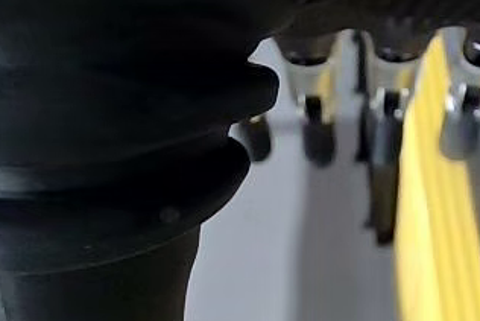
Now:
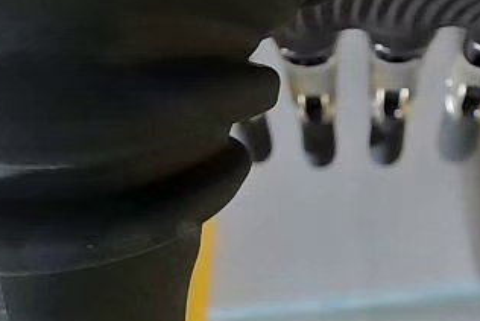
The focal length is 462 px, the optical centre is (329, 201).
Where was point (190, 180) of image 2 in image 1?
on the gripper
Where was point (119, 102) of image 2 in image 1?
on the gripper
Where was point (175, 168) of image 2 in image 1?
on the gripper
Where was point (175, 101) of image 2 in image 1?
on the gripper
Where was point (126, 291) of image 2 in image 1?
on the gripper
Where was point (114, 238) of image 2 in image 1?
on the gripper
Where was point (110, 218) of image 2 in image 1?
on the gripper
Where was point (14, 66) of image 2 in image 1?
on the gripper
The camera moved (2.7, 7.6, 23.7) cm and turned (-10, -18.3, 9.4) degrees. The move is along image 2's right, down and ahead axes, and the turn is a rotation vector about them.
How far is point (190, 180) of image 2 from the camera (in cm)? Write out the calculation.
Match in image 1: it moves with the camera, so can't triangulate
Estimated depth ≈ 7.2 cm
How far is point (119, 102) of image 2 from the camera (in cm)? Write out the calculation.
Match in image 1: it moves with the camera, so can't triangulate
Estimated depth ≈ 5.3 cm
